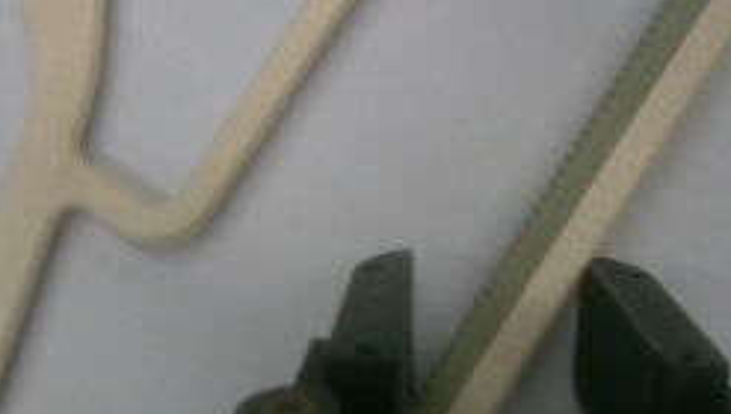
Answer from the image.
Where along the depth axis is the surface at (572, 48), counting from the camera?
11 cm

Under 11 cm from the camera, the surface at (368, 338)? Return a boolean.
True

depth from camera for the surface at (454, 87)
11 cm

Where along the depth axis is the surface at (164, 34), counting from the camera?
12 cm

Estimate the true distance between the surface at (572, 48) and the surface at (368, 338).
7 cm

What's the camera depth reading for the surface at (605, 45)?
11 cm

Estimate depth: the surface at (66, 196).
12 cm

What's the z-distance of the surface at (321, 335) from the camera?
10 cm

